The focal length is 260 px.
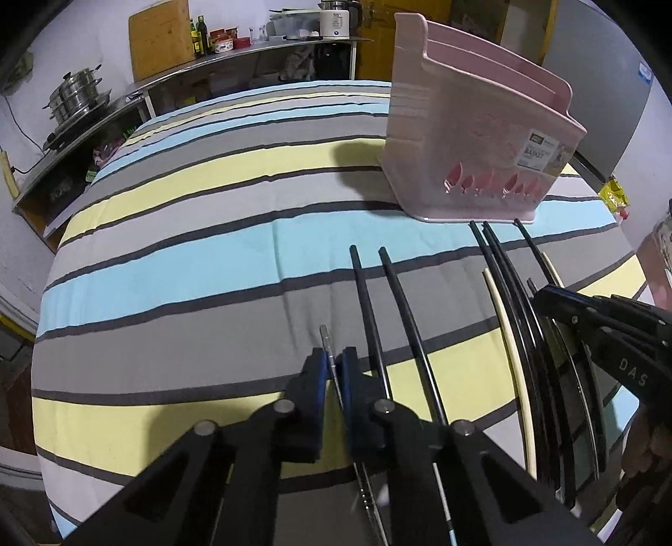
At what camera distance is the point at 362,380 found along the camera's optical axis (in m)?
0.093

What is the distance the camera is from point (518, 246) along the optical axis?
6.50 inches

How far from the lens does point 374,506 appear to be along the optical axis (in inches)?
3.41

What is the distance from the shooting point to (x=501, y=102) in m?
0.091

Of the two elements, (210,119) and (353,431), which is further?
(210,119)

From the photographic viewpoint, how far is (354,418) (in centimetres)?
7.3

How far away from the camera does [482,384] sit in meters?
0.117

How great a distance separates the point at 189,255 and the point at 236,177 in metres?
0.081

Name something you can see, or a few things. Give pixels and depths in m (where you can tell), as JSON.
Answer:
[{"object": "stacked steel pot", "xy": [76, 99]}, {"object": "bench", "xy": [177, 269], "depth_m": 0.145}, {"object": "thin metal chopstick", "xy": [326, 336], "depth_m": 0.129}]

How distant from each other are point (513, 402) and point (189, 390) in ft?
0.583

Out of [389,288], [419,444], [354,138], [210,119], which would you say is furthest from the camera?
[210,119]

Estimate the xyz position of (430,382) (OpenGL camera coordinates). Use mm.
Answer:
(49, -47, -118)

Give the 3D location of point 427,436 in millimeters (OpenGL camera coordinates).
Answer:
(28, -44, -64)

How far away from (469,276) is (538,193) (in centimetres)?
11.4

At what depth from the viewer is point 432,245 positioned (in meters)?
0.160

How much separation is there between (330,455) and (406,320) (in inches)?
3.10

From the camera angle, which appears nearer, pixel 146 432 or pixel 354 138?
pixel 146 432

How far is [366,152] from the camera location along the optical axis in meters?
0.213
